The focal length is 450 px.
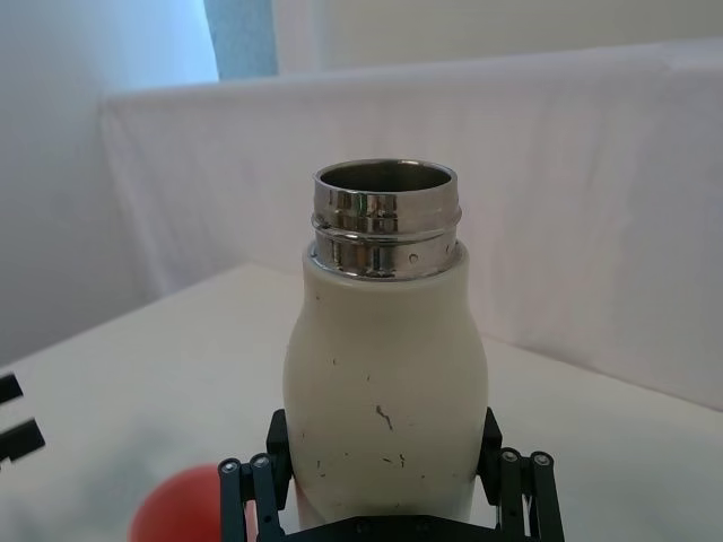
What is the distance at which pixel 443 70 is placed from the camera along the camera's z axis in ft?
1.439

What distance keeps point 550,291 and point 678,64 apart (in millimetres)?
218

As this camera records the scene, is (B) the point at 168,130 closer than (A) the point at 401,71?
No

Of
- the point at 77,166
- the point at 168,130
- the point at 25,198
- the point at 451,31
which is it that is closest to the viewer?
the point at 451,31

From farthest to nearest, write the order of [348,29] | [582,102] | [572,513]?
[348,29] → [582,102] → [572,513]

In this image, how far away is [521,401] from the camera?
1.409 ft

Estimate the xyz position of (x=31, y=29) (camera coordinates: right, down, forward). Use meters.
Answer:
(-0.586, -0.436, 0.775)

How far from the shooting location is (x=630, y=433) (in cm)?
38.2

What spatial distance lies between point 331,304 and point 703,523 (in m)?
0.345

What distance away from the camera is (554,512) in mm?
132

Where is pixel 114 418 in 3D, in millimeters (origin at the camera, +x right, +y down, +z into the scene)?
(-258, 145, 455)

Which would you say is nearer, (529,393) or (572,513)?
(572,513)

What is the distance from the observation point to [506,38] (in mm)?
481

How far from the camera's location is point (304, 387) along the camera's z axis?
0.131m

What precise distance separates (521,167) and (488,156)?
3.5 cm

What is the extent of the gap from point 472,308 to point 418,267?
0.433 meters

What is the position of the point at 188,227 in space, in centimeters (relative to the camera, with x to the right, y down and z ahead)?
(-34.6, -9.9, 86.8)

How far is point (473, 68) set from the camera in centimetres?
41.8

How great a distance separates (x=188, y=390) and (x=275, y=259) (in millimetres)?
296

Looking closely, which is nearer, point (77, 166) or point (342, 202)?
point (342, 202)

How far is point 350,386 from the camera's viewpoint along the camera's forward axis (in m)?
0.121

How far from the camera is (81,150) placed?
0.884 m

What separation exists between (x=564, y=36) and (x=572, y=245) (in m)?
0.216
